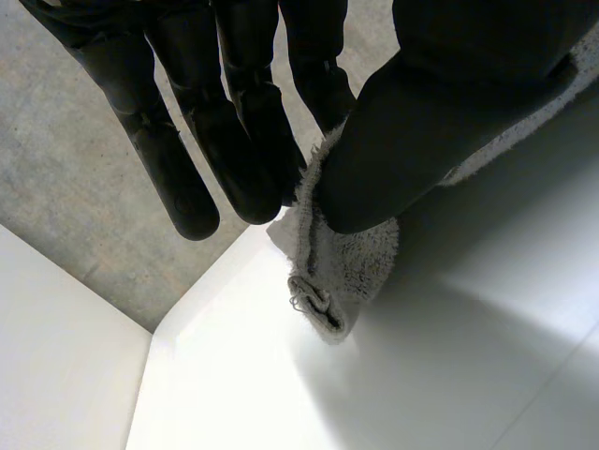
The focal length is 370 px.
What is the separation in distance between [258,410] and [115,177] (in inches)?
18.30

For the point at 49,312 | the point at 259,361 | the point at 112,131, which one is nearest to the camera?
the point at 259,361

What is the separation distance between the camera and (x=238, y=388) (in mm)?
279

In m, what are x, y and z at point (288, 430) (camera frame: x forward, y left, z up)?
(0.204, 0.007, -0.113)

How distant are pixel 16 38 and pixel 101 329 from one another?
42.0 centimetres

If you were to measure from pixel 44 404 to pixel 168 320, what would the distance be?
9.13 inches

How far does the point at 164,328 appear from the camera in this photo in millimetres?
562

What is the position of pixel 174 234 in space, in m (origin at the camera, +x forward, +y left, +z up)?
(0.608, 0.209, -0.011)

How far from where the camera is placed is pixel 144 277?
60.7 cm

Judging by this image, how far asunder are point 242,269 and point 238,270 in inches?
0.52

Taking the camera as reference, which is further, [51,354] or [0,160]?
[0,160]

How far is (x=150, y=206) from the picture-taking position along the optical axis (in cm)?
59.1

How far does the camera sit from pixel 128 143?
56.6cm

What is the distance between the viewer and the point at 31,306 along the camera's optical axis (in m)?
0.44

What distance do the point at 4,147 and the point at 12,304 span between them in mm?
246

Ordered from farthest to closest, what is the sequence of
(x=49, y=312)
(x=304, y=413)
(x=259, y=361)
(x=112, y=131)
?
(x=112, y=131) > (x=49, y=312) > (x=259, y=361) > (x=304, y=413)

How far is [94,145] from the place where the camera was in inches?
21.81

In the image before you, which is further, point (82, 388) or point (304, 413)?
point (82, 388)

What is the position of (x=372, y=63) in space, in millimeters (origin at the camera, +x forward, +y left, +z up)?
(651, -129, 293)

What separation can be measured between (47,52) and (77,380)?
44.8cm

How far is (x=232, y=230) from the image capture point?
0.63 m

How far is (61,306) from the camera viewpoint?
48.5cm

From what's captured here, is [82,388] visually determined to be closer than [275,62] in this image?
Yes
